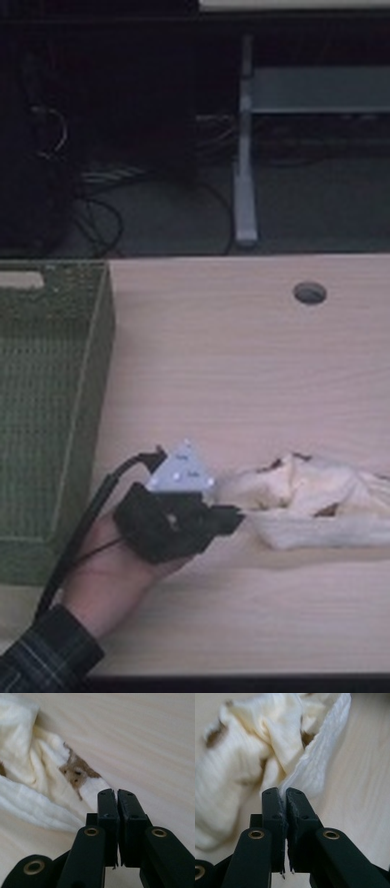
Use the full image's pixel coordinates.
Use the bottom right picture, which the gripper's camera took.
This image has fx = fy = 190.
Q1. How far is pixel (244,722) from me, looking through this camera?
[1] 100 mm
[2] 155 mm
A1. [2]

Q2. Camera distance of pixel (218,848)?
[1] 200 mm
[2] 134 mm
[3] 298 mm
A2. [2]

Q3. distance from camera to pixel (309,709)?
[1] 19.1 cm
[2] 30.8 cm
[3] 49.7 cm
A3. [1]

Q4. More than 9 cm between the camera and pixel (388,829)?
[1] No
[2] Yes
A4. [2]

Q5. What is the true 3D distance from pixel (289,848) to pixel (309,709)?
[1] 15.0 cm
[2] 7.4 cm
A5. [1]

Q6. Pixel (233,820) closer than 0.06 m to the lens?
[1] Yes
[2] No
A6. [2]

